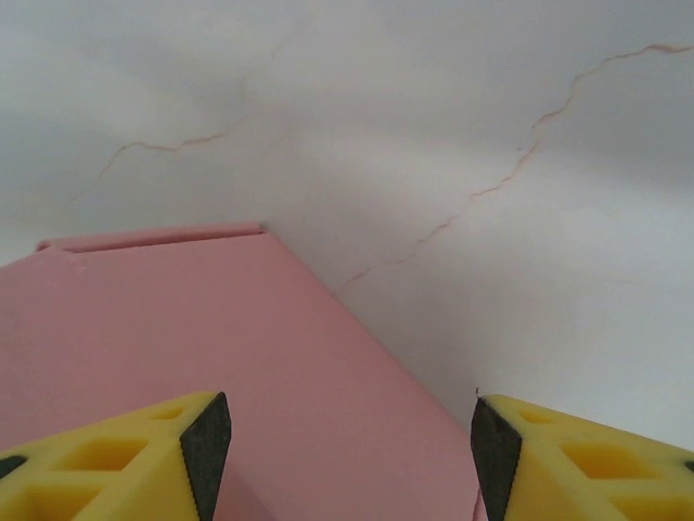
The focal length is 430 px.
[request] Check which of pixel <301, 61> and pixel <140, 378> is farther from the camera. Reply in plain English.
[reply] Ranking pixel <301, 61> and pixel <140, 378> by depth, the farther comes out as pixel <301, 61>.
[request] depth of pixel <261, 29>
Use cm. Reply in plain English.
[reply] Along the camera's viewing axis, pixel <261, 29> is 20.7 centimetres out.
[request] Measure the straight-line distance from pixel <116, 42> to pixel <140, 378>. Use cm. Reply in plain English.
[reply] distance from pixel <116, 42> to pixel <140, 378> is roughly 21.9 centimetres
[request] I need the actual distance from pixel <92, 206> to pixel <168, 420>, not the on-screen one. Use cm. Reply in plain English.
[reply] The distance separating pixel <92, 206> and pixel <168, 420> is roughly 22.7 centimetres.
[request] Tell me the distance from the viewpoint to pixel <116, 42>. Use cm. Reply in plain English.
[reply] Pixel <116, 42> sits 24.3 centimetres from the camera.
[request] What distance separates pixel <153, 190> from pixel <261, 29>? Use cm. Reply in plain English.
[reply] Taking depth into account, pixel <153, 190> and pixel <261, 29> are 10.4 centimetres apart.
[request] Which of pixel <168, 420> or pixel <92, 206> is the shorter distance from the camera? Reply in plain English.
[reply] Depth-wise, of pixel <168, 420> and pixel <92, 206>, the nearer is pixel <168, 420>.
